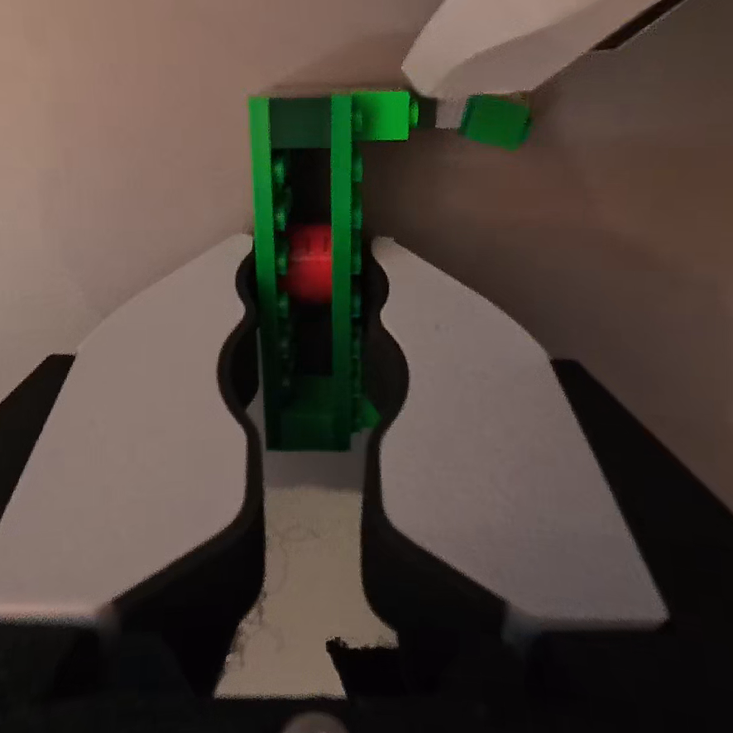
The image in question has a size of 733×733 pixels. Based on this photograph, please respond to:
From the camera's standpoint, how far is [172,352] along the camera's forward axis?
9.3cm

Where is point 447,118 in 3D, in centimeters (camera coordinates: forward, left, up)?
(12.9, -1.5, 5.0)

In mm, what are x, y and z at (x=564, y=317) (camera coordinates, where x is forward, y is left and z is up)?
(155, -44, 13)

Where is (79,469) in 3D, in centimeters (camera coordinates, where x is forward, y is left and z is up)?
(7.6, 3.4, -1.1)

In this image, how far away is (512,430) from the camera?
0.087 m

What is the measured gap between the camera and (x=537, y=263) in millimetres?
149

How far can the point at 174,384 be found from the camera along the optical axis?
88mm

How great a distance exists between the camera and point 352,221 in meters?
0.112

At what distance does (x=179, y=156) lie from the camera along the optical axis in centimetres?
13.3

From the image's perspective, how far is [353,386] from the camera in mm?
124

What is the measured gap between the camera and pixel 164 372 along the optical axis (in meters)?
0.090

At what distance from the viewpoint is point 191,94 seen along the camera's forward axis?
127 millimetres
